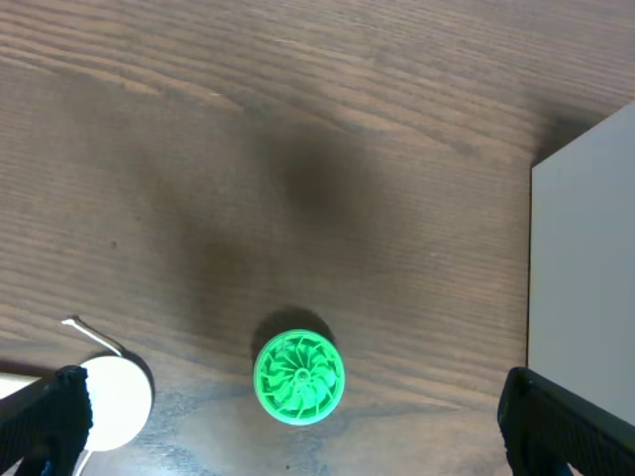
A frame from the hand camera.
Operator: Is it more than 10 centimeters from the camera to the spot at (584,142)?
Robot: Yes
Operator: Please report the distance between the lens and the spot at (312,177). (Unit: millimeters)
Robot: 303 millimeters
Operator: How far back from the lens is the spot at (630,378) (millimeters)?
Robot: 205 millimeters
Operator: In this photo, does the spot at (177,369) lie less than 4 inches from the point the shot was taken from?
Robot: No
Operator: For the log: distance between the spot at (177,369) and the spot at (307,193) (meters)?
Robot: 0.142 meters
